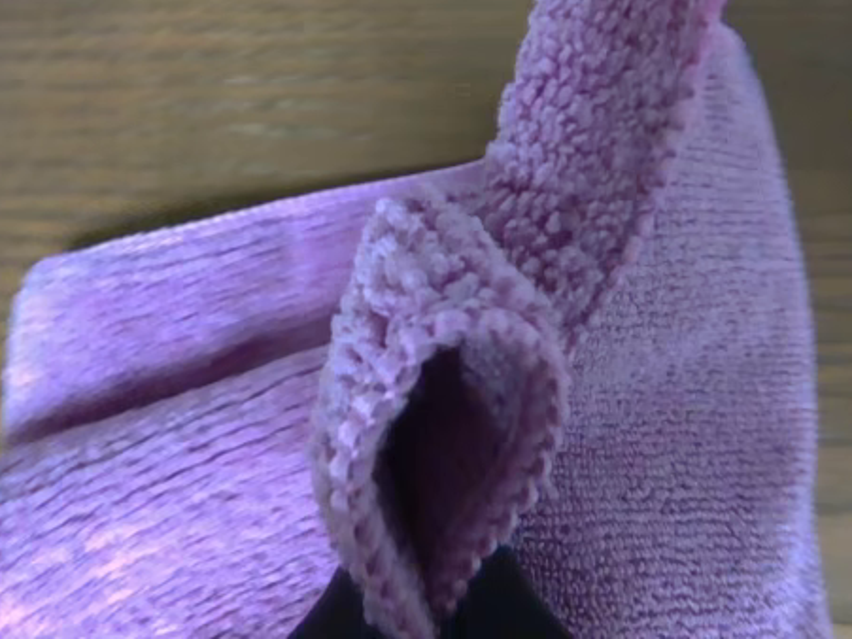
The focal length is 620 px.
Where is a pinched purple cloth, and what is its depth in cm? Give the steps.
Location: (308, 297)
Endpoints: (18, 300), (806, 297)
Apparent span = √((806 - 18)² + (300 - 297)²) = 788 px
True span ≈ 18.1 cm
Distance = focal length × true span / apparent span = 620 × 18.1 / 788 = 14.2 cm
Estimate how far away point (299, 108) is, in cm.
15.4
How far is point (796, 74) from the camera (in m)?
0.152
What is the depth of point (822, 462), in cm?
14.9
